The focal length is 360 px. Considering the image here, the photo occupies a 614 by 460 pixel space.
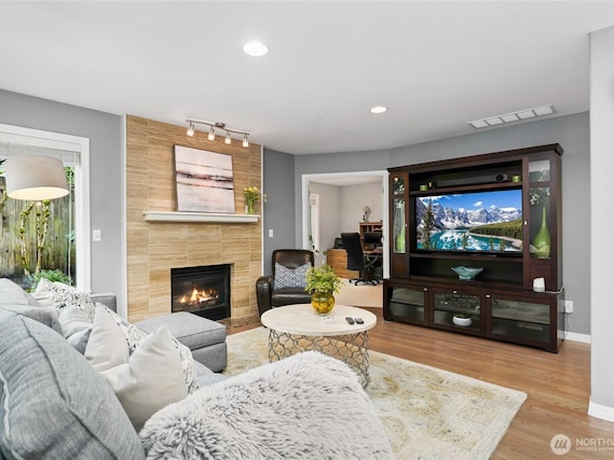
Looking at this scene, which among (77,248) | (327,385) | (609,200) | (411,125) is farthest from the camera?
(411,125)

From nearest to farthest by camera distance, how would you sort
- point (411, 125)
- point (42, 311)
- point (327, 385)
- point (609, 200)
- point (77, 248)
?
1. point (327, 385)
2. point (42, 311)
3. point (609, 200)
4. point (77, 248)
5. point (411, 125)

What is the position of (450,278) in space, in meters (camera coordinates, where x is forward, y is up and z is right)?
(4.54, -0.62, 1.82)

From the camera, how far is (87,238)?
3544 mm

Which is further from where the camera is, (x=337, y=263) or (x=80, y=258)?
(x=337, y=263)

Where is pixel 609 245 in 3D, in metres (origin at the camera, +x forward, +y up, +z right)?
(2.21, -0.09, 1.86)

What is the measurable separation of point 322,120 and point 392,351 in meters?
2.57

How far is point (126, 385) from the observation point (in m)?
1.01

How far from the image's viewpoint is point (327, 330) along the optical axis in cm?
259

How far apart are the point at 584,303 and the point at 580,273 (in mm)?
320

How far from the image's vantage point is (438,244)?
15.2ft

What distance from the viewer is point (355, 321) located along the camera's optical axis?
278 centimetres

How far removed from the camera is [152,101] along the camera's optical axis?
3.40 metres

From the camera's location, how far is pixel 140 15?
6.66 ft

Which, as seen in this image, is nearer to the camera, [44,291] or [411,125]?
[44,291]

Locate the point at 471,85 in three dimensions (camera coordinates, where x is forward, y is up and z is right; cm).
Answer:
(304, 123, 140)

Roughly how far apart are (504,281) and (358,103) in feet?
8.83

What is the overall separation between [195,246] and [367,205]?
19.5 feet

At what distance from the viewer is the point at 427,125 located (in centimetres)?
419

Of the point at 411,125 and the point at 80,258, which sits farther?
the point at 411,125

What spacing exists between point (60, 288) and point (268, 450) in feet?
7.47

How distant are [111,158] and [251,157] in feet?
6.06

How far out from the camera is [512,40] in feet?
7.62
